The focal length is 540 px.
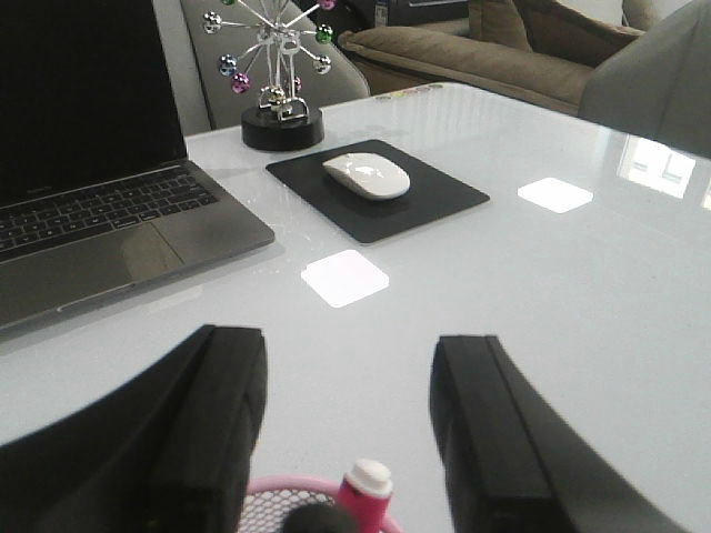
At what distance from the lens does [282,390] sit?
34.1 centimetres

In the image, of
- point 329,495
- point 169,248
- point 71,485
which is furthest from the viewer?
point 169,248

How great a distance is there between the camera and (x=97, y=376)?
0.348 metres

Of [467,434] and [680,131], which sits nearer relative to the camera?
[467,434]

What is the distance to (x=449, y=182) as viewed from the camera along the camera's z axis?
23.31 inches

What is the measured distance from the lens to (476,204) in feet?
1.800

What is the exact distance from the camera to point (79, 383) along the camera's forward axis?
13.51 inches

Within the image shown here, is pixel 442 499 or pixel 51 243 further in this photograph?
pixel 51 243

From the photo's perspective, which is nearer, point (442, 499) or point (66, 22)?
point (442, 499)

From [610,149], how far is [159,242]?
537 millimetres

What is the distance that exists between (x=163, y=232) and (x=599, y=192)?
43.7 cm

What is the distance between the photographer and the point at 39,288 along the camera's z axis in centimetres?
40.8

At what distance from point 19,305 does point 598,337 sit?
16.18 inches

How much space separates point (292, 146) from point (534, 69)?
834 millimetres

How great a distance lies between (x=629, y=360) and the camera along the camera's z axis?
368 mm

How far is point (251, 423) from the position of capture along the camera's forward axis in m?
0.100

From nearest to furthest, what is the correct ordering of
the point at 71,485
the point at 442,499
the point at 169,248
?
the point at 71,485 → the point at 442,499 → the point at 169,248

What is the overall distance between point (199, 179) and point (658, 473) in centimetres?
46.7

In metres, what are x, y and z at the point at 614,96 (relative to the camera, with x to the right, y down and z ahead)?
(0.421, -0.238, 0.895)

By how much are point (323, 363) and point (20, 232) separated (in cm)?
30.4

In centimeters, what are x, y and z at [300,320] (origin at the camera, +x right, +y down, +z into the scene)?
(-4.1, 5.7, 39.7)

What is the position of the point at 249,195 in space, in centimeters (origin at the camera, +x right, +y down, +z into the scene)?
(-11.1, -4.7, 56.2)

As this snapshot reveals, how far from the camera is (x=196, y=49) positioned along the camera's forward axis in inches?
33.90
